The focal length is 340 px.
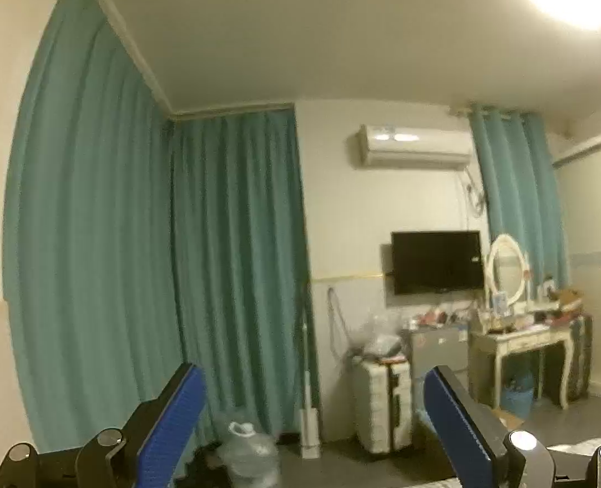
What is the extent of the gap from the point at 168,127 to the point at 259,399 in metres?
2.064

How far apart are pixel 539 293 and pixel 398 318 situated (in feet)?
4.144

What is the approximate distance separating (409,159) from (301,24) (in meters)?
1.223

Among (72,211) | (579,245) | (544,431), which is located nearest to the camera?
(72,211)

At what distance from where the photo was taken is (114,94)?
1372 mm

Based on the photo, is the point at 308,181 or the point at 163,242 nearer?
the point at 163,242

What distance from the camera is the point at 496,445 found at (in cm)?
6.5

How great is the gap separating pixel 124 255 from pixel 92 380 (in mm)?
639

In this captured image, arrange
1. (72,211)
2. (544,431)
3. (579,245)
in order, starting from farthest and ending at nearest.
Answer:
1. (579,245)
2. (544,431)
3. (72,211)

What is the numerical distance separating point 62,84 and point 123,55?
0.695 metres

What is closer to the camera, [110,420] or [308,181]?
[110,420]

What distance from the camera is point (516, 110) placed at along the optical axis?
2448 millimetres

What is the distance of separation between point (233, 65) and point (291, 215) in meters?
1.102

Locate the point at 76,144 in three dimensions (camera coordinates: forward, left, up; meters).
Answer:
(1.059, 0.846, 0.400)

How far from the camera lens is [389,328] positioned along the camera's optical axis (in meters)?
1.987

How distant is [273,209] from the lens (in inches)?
92.24

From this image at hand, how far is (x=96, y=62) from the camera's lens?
1.163 metres

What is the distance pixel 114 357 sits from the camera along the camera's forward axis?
4.020 feet

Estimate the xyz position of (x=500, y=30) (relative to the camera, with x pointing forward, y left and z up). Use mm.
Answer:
(1460, -1144, 1300)

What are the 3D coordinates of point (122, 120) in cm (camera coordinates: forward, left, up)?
(148.4, 89.7, 64.3)

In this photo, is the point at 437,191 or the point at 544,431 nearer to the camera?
the point at 544,431

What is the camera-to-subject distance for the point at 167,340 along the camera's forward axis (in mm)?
1882

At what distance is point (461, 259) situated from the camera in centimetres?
224.8
